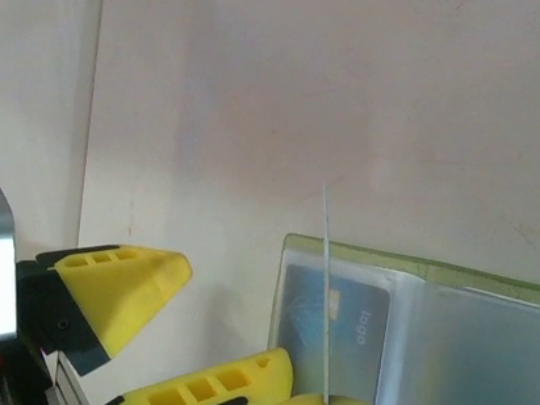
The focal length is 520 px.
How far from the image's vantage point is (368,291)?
178mm

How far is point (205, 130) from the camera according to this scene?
1.122 feet

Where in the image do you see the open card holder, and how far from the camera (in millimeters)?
[534,370], 130 millimeters

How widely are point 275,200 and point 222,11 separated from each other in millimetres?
145

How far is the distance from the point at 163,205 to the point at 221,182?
9.9cm

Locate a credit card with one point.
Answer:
[326, 278]

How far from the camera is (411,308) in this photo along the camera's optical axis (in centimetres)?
16.5

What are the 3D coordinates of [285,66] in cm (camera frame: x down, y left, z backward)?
(-6.7, -0.8, -26.3)

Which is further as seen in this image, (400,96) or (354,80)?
(354,80)

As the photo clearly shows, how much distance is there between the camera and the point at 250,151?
287mm

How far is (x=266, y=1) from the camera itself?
0.29m

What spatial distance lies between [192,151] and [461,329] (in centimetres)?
24.6

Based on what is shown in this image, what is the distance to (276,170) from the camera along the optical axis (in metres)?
0.26

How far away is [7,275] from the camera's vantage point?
15.8cm

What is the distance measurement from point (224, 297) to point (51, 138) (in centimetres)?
44.9

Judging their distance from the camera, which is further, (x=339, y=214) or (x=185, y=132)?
(x=185, y=132)

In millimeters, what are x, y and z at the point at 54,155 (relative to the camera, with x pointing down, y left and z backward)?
(-56, 261, -660)

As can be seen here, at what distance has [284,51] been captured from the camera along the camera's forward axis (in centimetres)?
26.5
